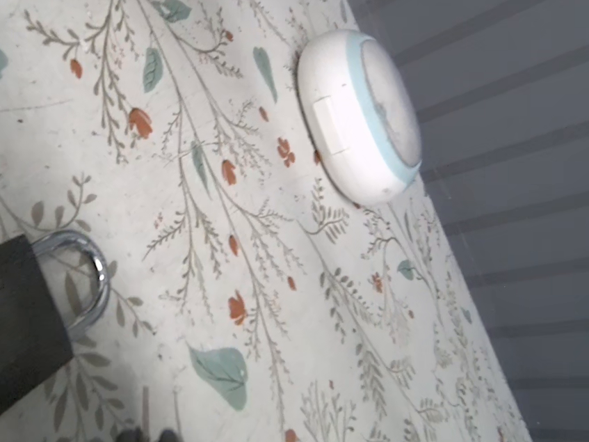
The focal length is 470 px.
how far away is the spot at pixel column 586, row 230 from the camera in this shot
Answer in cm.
The camera is 51.9 cm from the spot at pixel column 586, row 230.

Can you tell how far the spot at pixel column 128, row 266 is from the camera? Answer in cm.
I'd say 14.2 cm.

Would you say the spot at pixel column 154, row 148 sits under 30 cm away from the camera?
Yes.

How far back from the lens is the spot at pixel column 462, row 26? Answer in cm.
Around 48.0 cm.

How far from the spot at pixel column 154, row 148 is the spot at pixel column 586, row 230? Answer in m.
About 0.461 m, straight-line.

